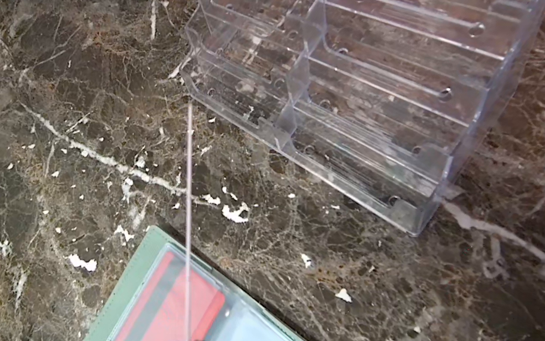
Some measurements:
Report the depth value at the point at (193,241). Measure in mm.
Roughly 295mm
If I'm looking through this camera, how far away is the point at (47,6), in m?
Roughly 0.459m
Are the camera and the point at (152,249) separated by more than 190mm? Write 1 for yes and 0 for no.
1
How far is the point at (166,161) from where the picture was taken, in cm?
Roughly 32.5cm
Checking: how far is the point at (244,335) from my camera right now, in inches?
Roughly 10.1in
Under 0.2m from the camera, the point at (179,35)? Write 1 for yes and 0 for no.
0
